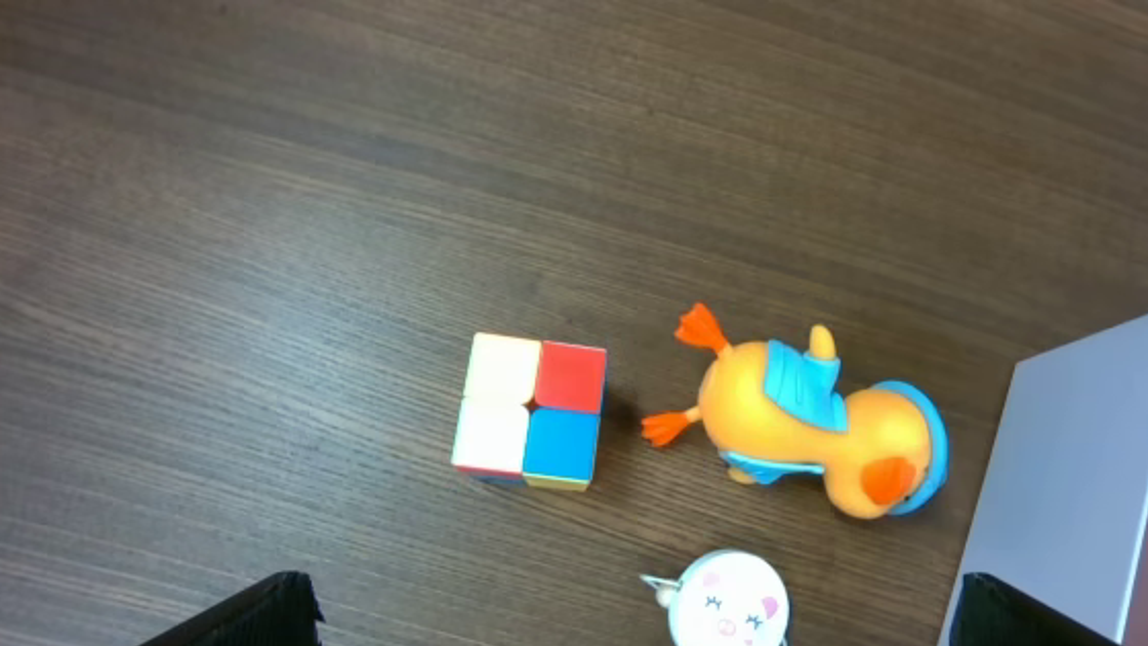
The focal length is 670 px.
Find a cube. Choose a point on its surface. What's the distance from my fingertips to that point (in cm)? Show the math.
Where the fingertips would meet: at (631, 606), depth ≈ 9.5 cm
Cube: at (562, 429), depth ≈ 23.8 cm
Ahead = object depth - fingertip depth = 23.8 - 9.5 = 14.3 cm
Right of the fingertips ≈ -2.6 cm
Down from the fingertips ≈ -1.3 cm
Distance = √(ahead² + right² + down²) = √(14.3² + (-2.6)² + (-1.3)²) = 14.6 cm
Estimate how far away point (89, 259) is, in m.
0.283
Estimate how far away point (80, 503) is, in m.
0.259
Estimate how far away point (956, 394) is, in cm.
31.5
